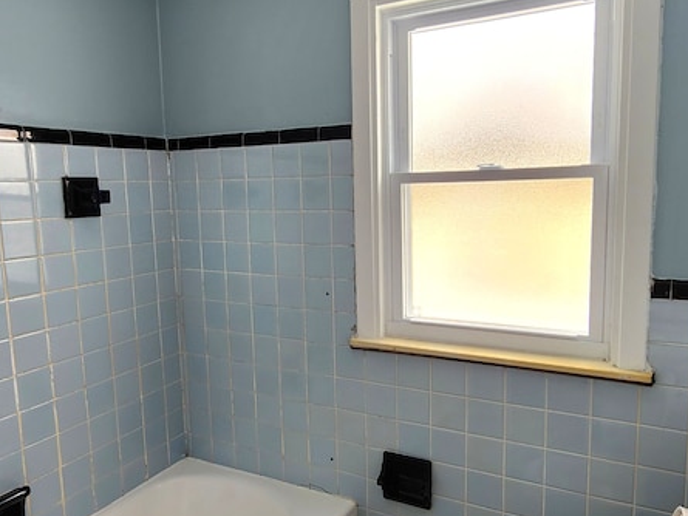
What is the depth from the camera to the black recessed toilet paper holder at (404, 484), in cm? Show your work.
Edge pixels: (377, 477), (433, 490)
True size parallel to the image plane ≈ 18.4 cm
Apparent size = √((433 - 377)² + (490 - 477)²) = 57 px
Focal length ≈ 550 px
Distance from the camera = focal length · true size / apparent size = 550 · 18.4 / 57 = 177.5 cm
